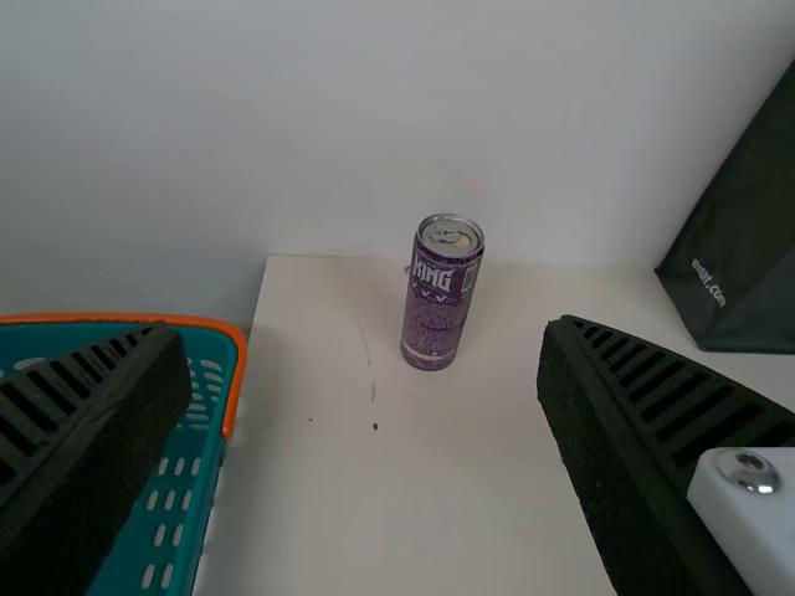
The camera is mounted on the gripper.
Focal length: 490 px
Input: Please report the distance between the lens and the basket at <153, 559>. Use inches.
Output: Looks like 18.4 inches.
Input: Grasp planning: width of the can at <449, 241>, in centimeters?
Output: I'd put it at 5.5 centimeters.
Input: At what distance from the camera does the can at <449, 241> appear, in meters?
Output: I'd estimate 0.386 meters.
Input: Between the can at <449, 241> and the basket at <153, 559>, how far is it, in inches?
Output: Somewhere around 16.5 inches.
